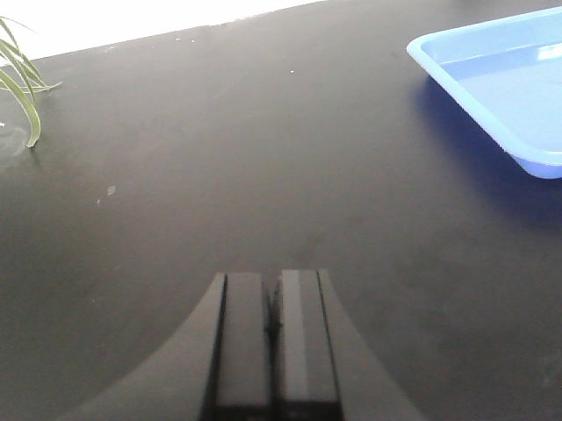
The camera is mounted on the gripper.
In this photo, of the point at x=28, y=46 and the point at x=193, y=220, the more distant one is the point at x=28, y=46.
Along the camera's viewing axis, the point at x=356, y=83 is 48.6 cm out.
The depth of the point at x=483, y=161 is 33.6 cm.
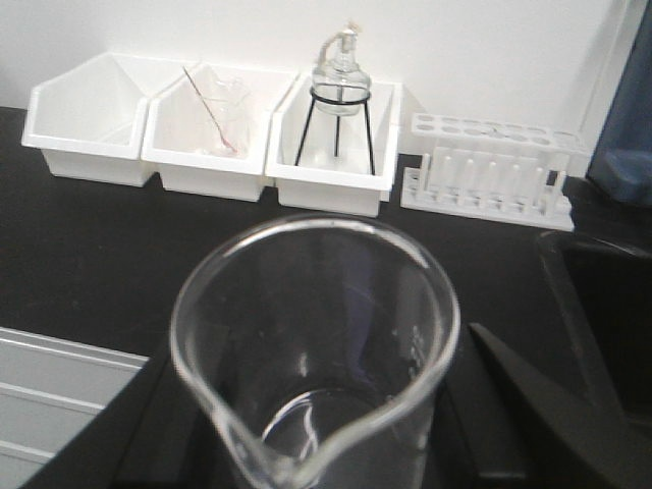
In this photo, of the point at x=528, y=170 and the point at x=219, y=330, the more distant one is the point at x=528, y=170.
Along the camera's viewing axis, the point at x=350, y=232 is 12.2 cm out.
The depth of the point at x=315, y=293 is 12.8 cm.
